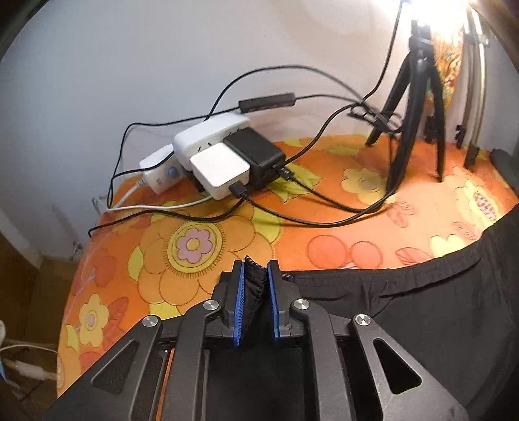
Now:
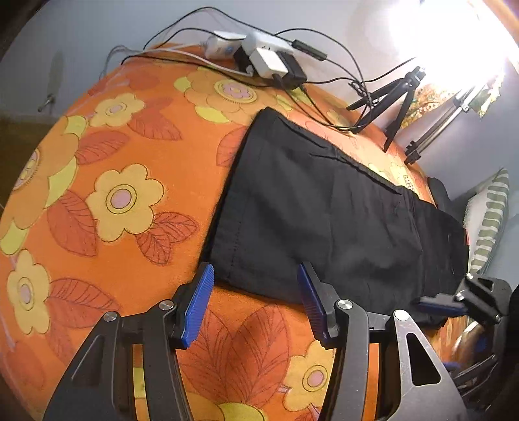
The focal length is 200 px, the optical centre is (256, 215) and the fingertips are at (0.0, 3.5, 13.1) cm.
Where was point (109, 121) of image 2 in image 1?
[91, 338]
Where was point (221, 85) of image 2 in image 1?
[175, 245]
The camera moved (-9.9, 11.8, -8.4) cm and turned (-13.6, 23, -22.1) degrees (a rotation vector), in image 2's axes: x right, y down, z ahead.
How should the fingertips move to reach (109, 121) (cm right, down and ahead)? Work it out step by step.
In image 1: (91, 338)
Lens distortion: too large to triangulate
Estimated depth ≈ 14.2 cm
Right of the camera ≈ -14.5 cm
Down from the camera ≈ -9.4 cm
From the fingertips = (right, down, depth) - fingertips = (-14.5, -9.4, 14.2) - (0.0, 3.5, 13.1) = (-14.5, -12.9, 1.1) cm
Between the fingers? no
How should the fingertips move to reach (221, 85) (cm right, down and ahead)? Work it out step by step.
In image 1: (175, 245)
Lens distortion: large, but it mostly cancels out here
Without the rotation = (175, 245) rotated by (13.6, -23, 22.1) degrees = (58, 137)
Disparity in x = 58 - 221 = -163 px
Pixels from centre = 58 - 256 = -198 px
Depth = (focal length * move right - pixels from centre * move ahead) / disparity = (200 * (-9.9) - (-198) * (-8.4)) / (-163) = (-1980 - 1663.2) / (-163) = -3643.2 / (-163) = 22.4 cm
Right of the camera ≈ -4.6 cm
Down from the camera ≈ -17.4 cm
From the fingertips = (right, down, depth) - fingertips = (-4.6, -17.4, 22.4) - (0.0, 3.5, 13.1) = (-4.6, -20.9, 9.3) cm
Between the fingers? no
